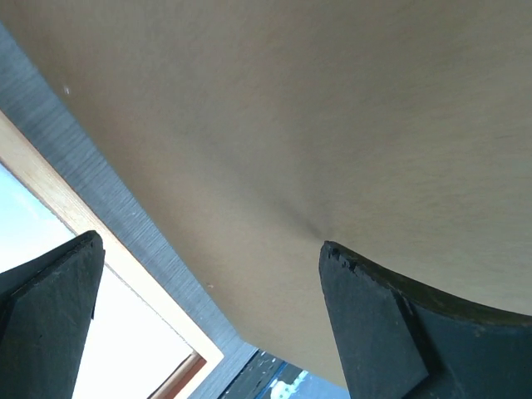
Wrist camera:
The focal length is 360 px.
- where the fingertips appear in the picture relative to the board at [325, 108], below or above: Below.
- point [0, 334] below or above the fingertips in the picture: Below.
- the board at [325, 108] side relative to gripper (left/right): Right.
